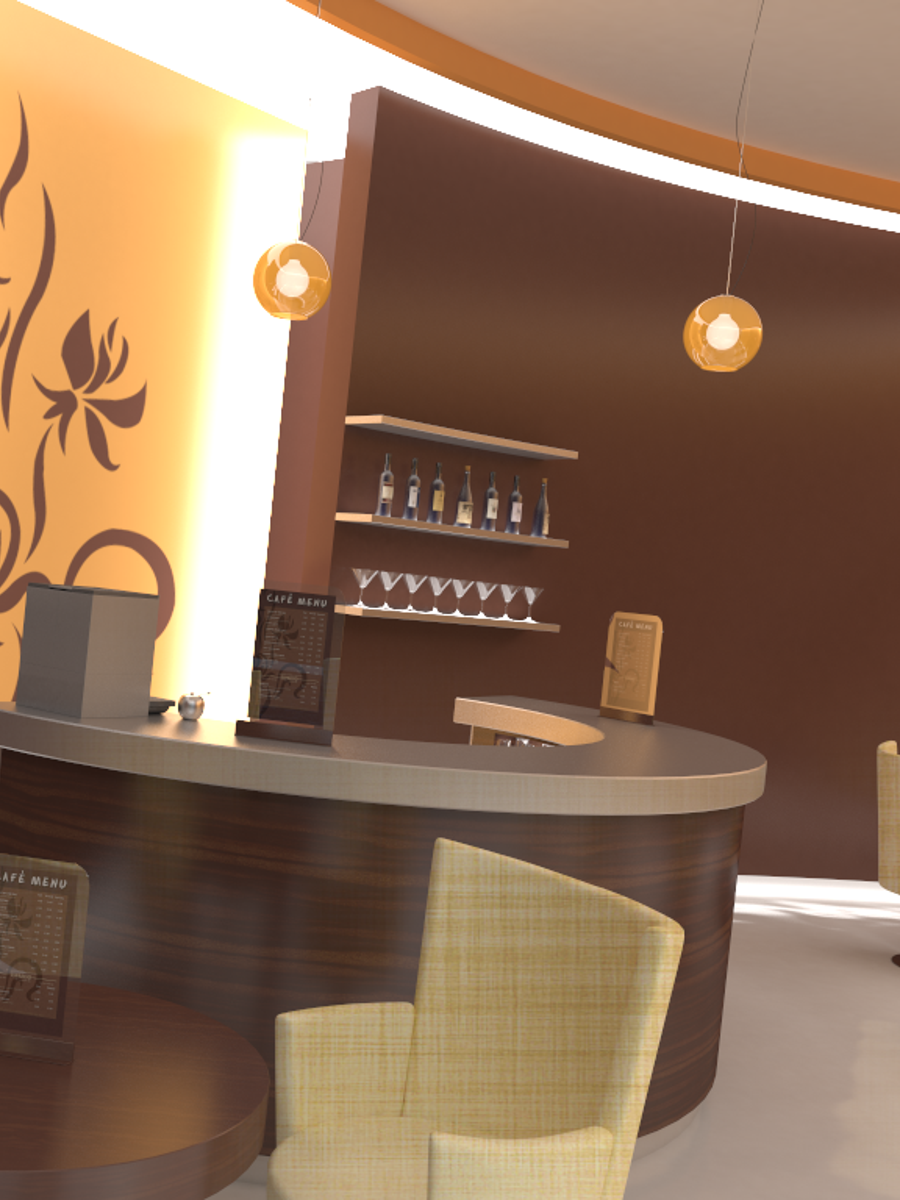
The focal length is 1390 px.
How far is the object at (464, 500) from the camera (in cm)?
671.0
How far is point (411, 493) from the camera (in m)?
6.462
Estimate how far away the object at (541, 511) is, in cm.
697.4
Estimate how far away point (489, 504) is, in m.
6.757
